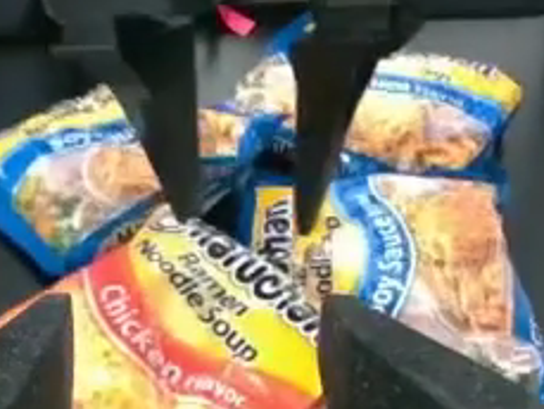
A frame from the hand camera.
How far is the orange packet at pixel (181, 400) from where the picture was taken?
Around 9.8 in
In terms of depth, which comes first from the camera: the surface at (22, 272) or the surface at (122, 258)?
The surface at (122, 258)
Please verify whether the lens is less than 8 in from the surface at (186, 288).
Nope
Which is the closer of the two, the surface at (205, 386) or the surface at (402, 150)?
The surface at (205, 386)
is the camera less than 49 in away from the surface at (526, 53)
Yep
